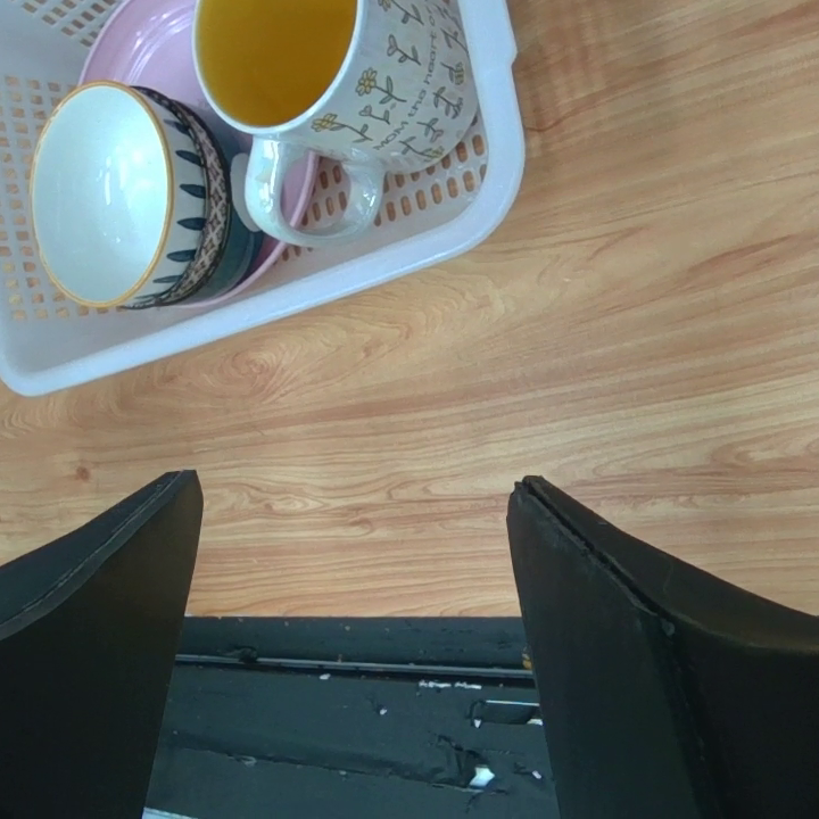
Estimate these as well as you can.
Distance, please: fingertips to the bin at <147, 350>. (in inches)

~10.0 inches

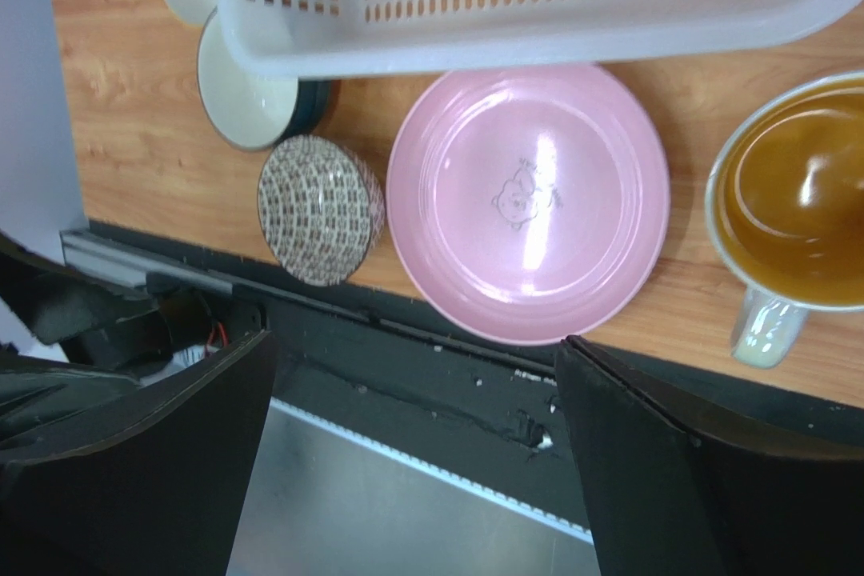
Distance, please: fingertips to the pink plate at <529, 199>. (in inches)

~9.8 inches

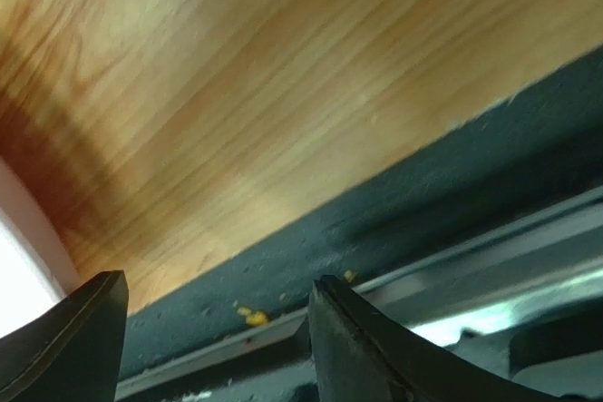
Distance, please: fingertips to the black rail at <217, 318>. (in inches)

~1.9 inches

